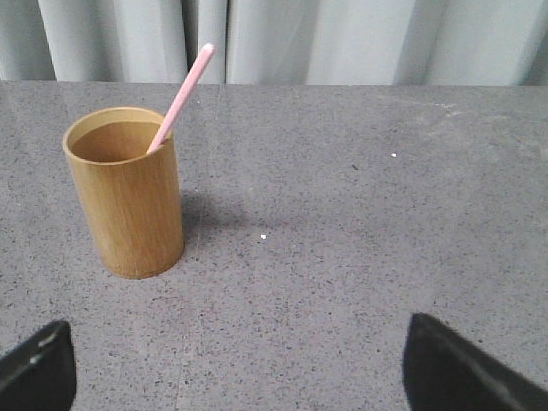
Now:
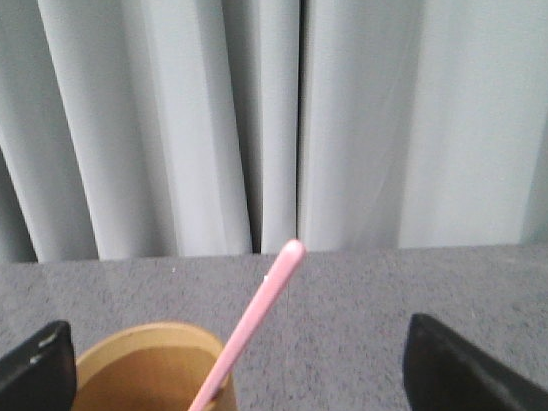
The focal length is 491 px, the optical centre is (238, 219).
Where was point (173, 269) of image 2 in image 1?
[122, 91]
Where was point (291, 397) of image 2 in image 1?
[212, 176]
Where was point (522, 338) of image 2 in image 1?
[371, 146]
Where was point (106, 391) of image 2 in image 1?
[92, 146]
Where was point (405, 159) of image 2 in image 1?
[315, 8]
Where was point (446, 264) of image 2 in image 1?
[335, 97]
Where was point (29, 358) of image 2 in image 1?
on the gripper
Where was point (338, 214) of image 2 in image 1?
[259, 53]
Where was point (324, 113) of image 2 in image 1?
out of view
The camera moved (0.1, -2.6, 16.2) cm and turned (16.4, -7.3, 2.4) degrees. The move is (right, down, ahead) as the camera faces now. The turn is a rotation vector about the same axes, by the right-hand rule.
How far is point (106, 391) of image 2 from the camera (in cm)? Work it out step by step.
Match in image 1: (92, 146)
Lens distortion: small
Without the rotation = (92, 146) rotated by (-16.4, 7.3, -2.4) degrees = (158, 292)
Shift in y = 292 - 391 = -99 px
Pixels from centre = 292 - 219 = 73 px
Depth = (focal length * move down - pixels from centre * move ahead) / shift = (491 * (-2.6) - 73 * 16.2) / (-99) = (-1276.6 - 1182.6) / (-99) = -2459.2 / (-99) = 24.8 cm
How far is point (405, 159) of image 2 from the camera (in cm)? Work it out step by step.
Match in image 1: (315, 8)
Lens distortion: small
Without the rotation = (315, 8) rotated by (-16.4, 7.3, -2.4) degrees = (367, 153)
Shift in x = 367 - 405 = -38 px
Pixels from centre = 367 - 238 = 129 px
Depth = (focal length * move right - pixels from centre * move ahead) / shift = (491 * 0.1 - 129 * 16.2) / (-38) = (49.1 - 2089.8) / (-38) = -2040.7 / (-38) = 53.7 cm
